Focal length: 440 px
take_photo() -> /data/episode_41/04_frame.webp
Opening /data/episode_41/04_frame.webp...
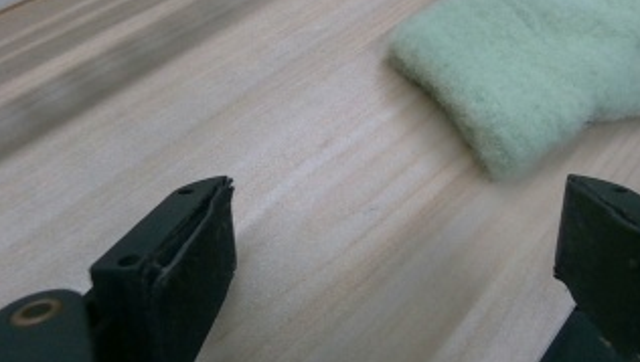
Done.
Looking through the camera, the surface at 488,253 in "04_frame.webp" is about 11.3 cm away.
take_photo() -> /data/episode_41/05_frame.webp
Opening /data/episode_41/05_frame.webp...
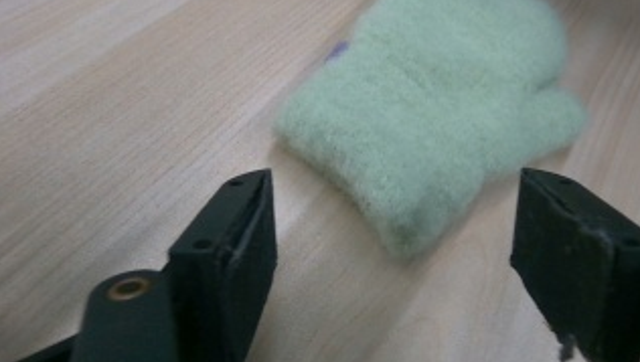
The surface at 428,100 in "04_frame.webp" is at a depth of 13.3 cm.
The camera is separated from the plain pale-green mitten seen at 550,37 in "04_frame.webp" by 13.9 cm.
